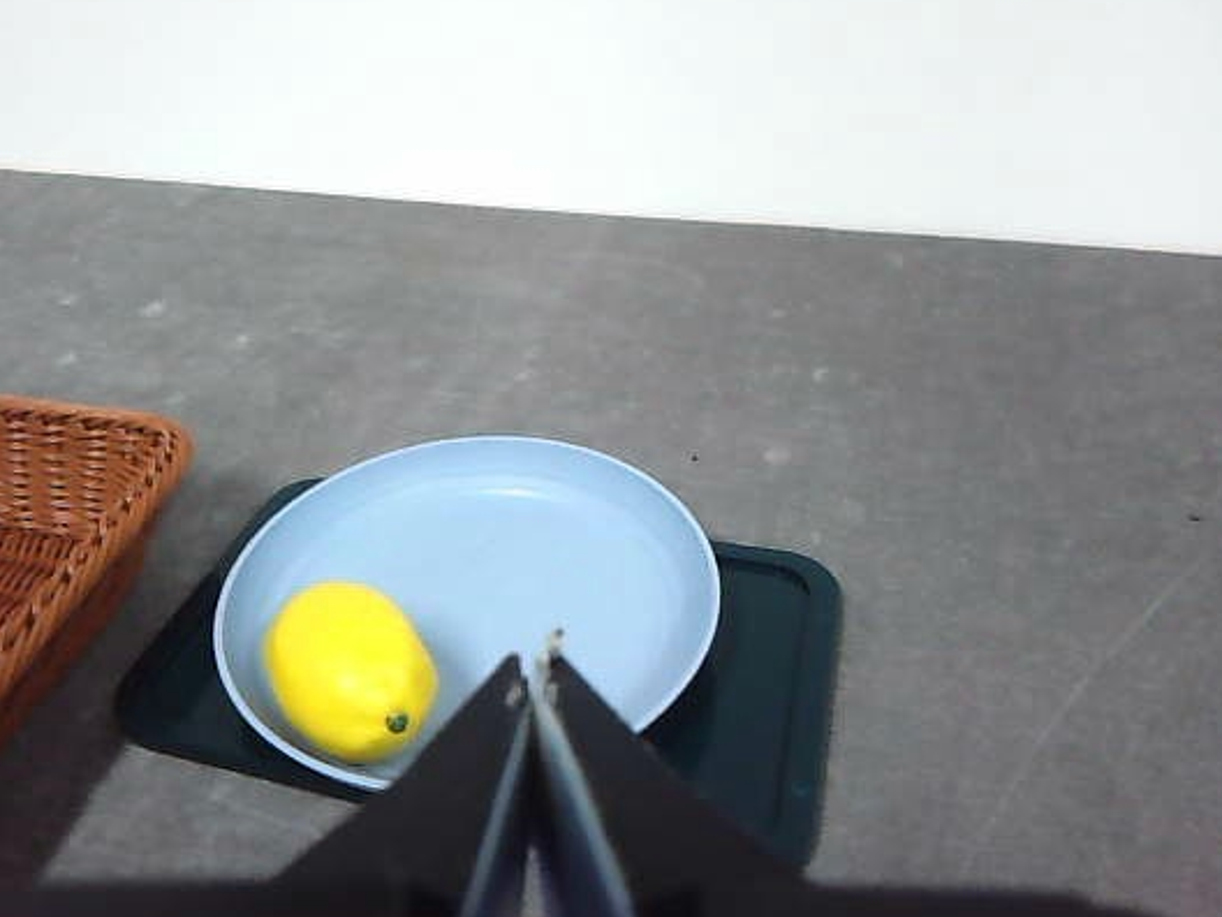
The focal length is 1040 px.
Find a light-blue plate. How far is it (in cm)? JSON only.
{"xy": [505, 540], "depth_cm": 46.2}
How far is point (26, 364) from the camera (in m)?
0.625
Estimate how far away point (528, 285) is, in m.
0.679
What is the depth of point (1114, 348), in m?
0.582
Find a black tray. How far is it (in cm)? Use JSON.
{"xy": [741, 732], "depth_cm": 38.2}
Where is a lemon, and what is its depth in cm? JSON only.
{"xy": [352, 670], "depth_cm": 34.8}
